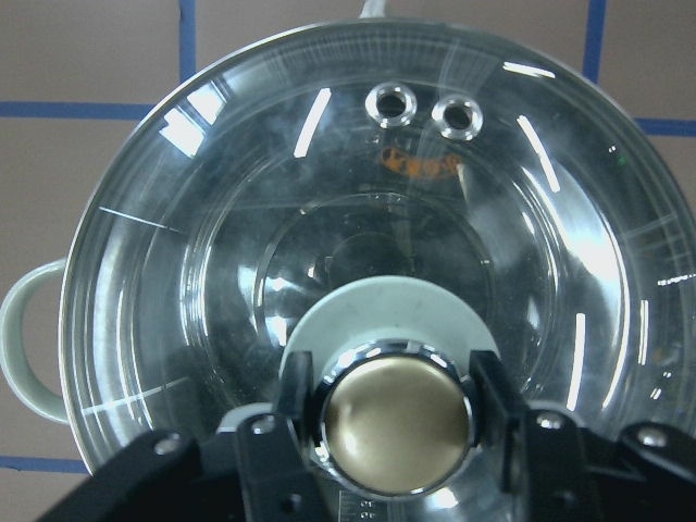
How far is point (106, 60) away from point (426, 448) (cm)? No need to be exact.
30 centimetres
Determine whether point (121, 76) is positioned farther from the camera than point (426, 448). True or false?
True
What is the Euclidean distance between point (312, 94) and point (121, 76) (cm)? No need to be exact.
18 centimetres
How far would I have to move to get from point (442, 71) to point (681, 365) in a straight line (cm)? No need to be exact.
13 centimetres
